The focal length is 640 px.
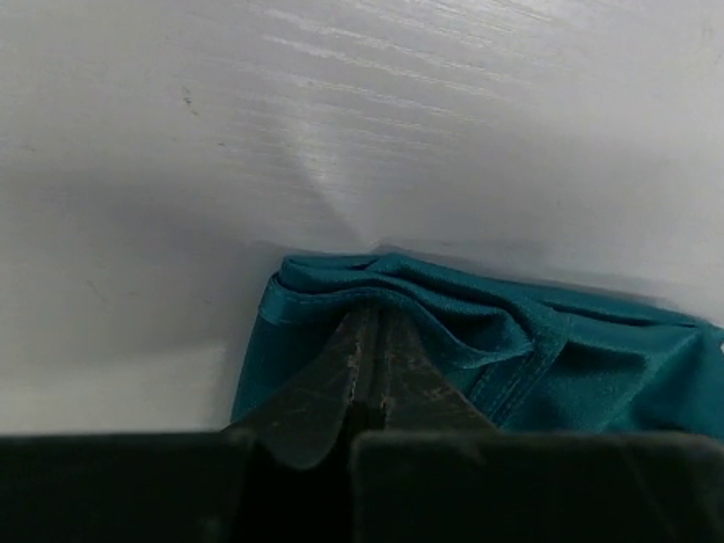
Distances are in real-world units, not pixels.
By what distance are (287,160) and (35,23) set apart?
48mm

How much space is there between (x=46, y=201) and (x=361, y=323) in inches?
2.42

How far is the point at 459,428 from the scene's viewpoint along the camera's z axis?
0.078 m

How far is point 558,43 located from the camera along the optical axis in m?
0.134

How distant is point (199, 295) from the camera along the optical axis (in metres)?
0.138

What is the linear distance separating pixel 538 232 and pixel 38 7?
0.387 feet

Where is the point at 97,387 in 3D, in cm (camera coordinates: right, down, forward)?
(-5.7, 2.5, 14.1)

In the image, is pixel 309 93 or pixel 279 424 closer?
pixel 279 424

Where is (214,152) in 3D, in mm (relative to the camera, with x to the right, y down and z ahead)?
(-28, -23, 122)

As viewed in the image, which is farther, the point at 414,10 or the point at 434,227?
the point at 434,227

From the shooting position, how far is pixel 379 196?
0.459ft

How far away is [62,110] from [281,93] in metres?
0.037

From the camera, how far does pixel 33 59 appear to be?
0.342ft

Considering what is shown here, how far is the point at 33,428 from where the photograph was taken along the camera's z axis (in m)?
0.141

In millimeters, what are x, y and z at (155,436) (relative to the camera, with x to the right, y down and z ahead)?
(-11, 9, 35)

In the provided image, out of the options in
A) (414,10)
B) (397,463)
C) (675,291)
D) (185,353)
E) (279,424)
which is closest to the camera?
(397,463)

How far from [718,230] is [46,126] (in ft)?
0.590

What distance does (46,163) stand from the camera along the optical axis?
0.372 ft

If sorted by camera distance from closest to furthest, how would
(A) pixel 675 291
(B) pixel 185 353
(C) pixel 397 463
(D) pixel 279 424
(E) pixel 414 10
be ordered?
(C) pixel 397 463 < (D) pixel 279 424 < (E) pixel 414 10 < (B) pixel 185 353 < (A) pixel 675 291

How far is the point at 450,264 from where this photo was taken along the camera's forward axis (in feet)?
0.515

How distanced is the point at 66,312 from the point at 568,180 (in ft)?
0.383

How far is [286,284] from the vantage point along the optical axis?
0.140 meters

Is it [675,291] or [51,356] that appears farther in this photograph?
[675,291]
